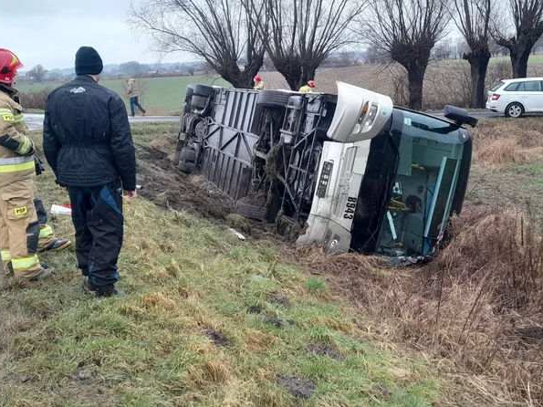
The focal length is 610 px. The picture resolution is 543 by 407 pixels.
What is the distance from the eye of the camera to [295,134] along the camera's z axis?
7629mm

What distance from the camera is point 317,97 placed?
7.44 metres

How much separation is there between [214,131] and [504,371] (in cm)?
803

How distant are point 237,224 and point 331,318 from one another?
3.29 m

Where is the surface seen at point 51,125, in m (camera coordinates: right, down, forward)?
(-1.56, -0.55, 4.37)

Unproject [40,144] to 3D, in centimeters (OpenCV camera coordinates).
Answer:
(-441, -113, 1177)

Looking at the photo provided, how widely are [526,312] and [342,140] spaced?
2628 millimetres

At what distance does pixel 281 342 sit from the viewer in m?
4.23

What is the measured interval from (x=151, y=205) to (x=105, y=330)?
452 centimetres

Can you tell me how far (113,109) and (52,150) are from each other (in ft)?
2.06

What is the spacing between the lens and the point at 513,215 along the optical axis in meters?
8.15

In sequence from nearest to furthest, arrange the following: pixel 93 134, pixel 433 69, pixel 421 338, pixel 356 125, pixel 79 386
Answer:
pixel 79 386
pixel 93 134
pixel 421 338
pixel 356 125
pixel 433 69

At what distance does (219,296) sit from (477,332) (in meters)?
2.26

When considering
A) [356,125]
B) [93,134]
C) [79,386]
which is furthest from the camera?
[356,125]

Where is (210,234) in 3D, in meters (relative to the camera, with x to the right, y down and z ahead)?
(-0.72, 0.37, 7.16)

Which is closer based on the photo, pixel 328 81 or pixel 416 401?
pixel 416 401

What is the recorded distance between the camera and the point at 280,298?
5226 millimetres

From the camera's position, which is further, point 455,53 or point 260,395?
point 455,53

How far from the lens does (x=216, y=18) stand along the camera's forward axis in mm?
27692

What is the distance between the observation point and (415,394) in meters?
3.78

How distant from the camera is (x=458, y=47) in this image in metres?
32.2

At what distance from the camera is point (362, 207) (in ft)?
22.9

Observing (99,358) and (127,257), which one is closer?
(99,358)
